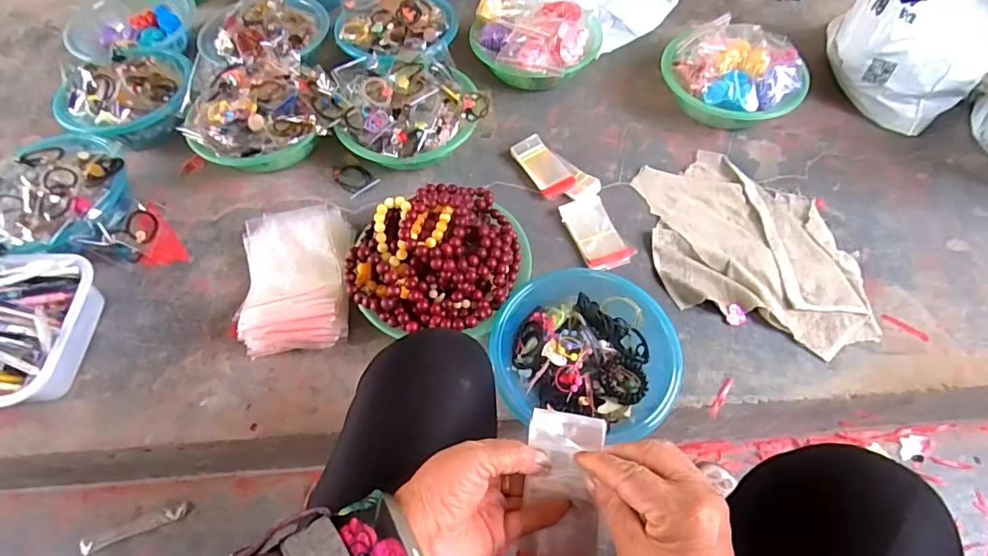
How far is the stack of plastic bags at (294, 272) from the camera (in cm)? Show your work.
Opposite edges: (297, 208), (296, 349)
Physical size ≈ 20.1 cm
Size in pixels = √((297 − 296)² + (349 − 208)²) = 141 px
Focal length ≈ 510 px
Distance from the camera = focal length × physical size ÷ size in pixels = 510 × 20.1 ÷ 141 = 72.7 cm
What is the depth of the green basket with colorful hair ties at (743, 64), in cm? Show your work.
Opposite edges: (659, 68), (809, 69)
Physical size ≈ 26.1 cm
Size in pixels = √((809 − 659)² + (69 − 68)²) = 150 px
Distance from the camera = focal length × physical size ÷ size in pixels = 510 × 26.1 ÷ 150 = 88.7 cm
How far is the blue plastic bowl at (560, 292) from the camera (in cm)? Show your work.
Opposite edges: (488, 355), (682, 355)
Physical size ≈ 24.7 cm
Size in pixels = 682 − 488 = 194 px
Distance from the camera = focal length × physical size ÷ size in pixels = 510 × 24.7 ÷ 194 = 64.9 cm
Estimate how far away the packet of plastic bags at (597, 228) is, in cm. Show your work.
Opposite edges: (577, 199), (616, 267)
Physical size ≈ 11.9 cm
Size in pixels = √((616 − 577)² + (267 − 199)²) = 78 px
Distance from the camera = focal length × physical size ÷ size in pixels = 510 × 11.9 ÷ 78 = 77.8 cm
